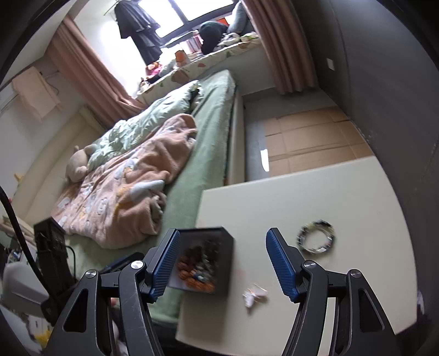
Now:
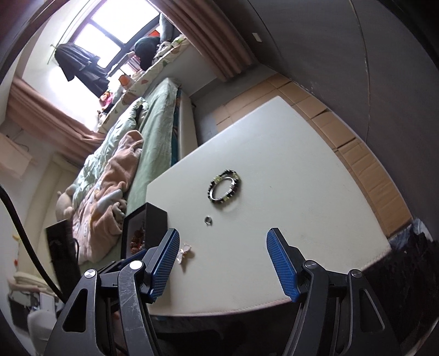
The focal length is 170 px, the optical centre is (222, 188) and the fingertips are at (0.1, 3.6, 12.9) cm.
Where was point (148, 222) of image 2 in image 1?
[221, 252]
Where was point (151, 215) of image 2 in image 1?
[224, 243]
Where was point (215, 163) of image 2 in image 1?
[302, 203]
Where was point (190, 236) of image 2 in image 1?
[264, 278]
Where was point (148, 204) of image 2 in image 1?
[223, 229]
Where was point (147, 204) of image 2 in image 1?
[223, 229]
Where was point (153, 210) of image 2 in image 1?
[226, 237]
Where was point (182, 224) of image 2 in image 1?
[256, 261]
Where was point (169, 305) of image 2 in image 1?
[219, 342]
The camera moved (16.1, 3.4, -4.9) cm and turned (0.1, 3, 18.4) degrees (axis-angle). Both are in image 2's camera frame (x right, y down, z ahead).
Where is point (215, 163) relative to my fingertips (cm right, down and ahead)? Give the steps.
Match in image 1: (302, 203)
Lens distortion: too large to triangulate
Depth ≈ 34.6 cm
Right of the camera = (x − centre x) × depth / focal length = (215 − 222) × 34.6 / 170 = -1.4 cm
Down from the camera = (y − centre y) × depth / focal length = (163 − 188) × 34.6 / 170 = -5.1 cm
From the fingertips = (right, down, depth) − fingertips = (-1.4, -5.1, 34.6) − (0.1, 3.6, 12.9) = (-1.5, -8.7, 21.7) cm
Would closing now pinch that exact spot? no
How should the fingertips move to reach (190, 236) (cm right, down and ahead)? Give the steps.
Match in image 1: (264, 278)
Lens distortion: too large to triangulate
Depth ≈ 29.7 cm
Right of the camera ≈ -5.8 cm
Down from the camera ≈ 8.8 cm
From the fingertips = (right, down, depth) − fingertips = (-5.8, 8.8, 29.7) − (0.1, 3.6, 12.9) = (-5.9, 5.2, 16.8) cm
Would closing now pinch that exact spot? no
